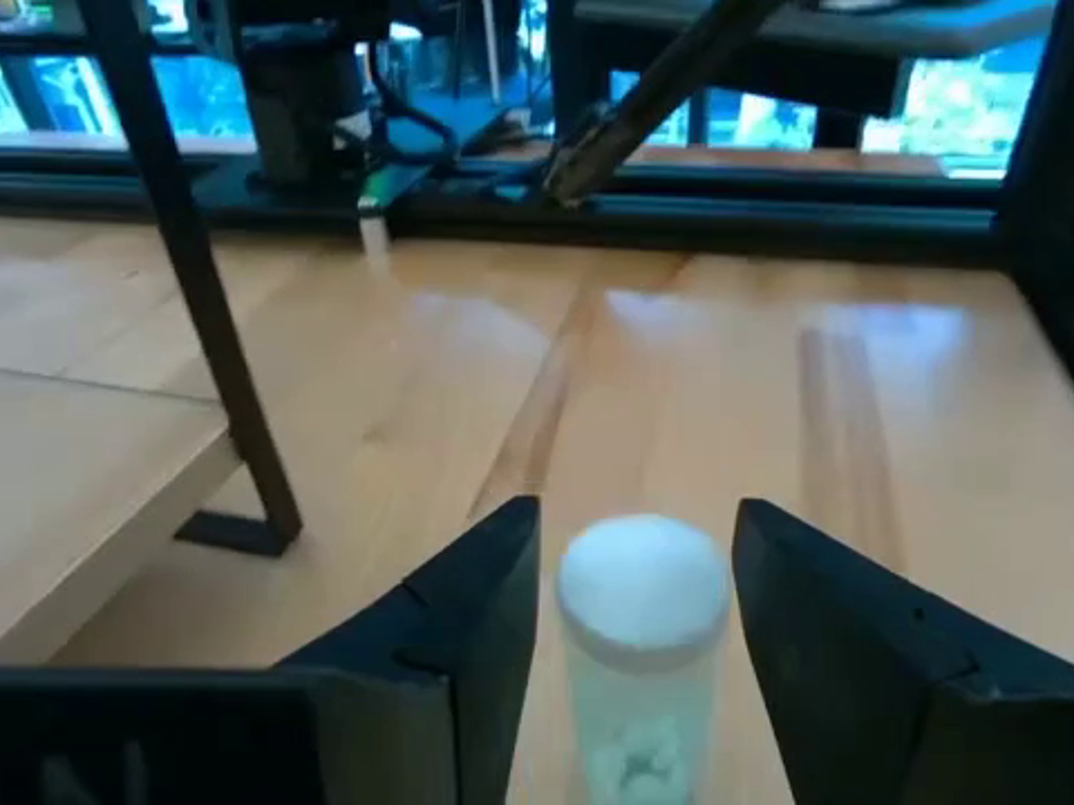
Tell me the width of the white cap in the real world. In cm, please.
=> Roughly 2.4 centimetres
